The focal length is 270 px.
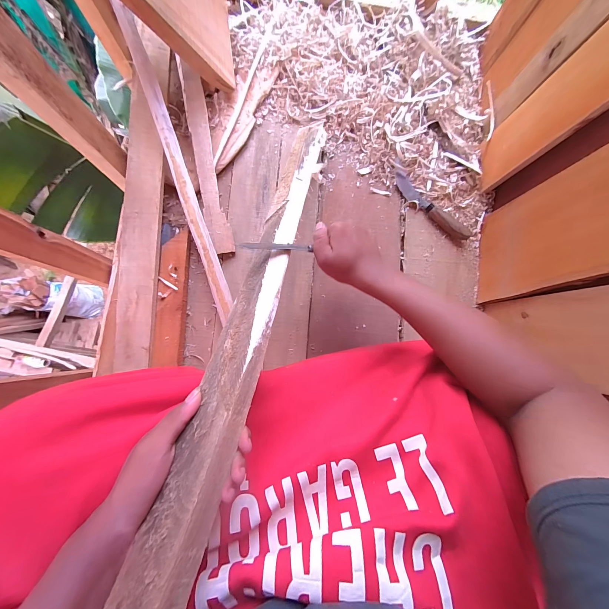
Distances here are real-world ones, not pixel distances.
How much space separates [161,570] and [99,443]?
0.136 m

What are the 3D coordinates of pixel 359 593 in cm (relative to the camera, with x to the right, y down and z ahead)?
(4.8, 25.3, 23.9)

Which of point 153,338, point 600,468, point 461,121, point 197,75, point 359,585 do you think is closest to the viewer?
point 600,468

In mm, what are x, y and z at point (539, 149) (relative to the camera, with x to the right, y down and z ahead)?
(371, -246, 432)

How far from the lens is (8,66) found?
0.305 metres

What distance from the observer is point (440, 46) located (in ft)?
1.882

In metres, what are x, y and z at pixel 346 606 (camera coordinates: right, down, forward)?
(0.036, 0.264, 0.239)

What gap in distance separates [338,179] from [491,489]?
21.57 inches

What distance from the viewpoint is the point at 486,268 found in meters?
0.530

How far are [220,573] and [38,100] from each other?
575mm

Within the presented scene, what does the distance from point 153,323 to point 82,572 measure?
32.1 cm

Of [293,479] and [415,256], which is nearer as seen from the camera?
[293,479]

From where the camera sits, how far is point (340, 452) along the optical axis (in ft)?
1.078

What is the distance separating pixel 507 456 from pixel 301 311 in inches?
13.94

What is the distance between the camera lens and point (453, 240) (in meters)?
0.554

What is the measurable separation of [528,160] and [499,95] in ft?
0.616

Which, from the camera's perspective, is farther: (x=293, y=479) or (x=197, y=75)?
(x=197, y=75)

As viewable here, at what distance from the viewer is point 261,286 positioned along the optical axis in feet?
1.113

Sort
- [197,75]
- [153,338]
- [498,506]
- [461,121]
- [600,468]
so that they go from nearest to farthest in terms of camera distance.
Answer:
[600,468]
[498,506]
[153,338]
[197,75]
[461,121]

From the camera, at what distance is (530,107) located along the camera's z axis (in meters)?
0.458

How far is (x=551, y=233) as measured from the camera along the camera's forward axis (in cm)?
41.1

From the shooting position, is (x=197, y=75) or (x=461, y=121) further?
(x=461, y=121)

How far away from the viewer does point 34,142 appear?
57.1 cm
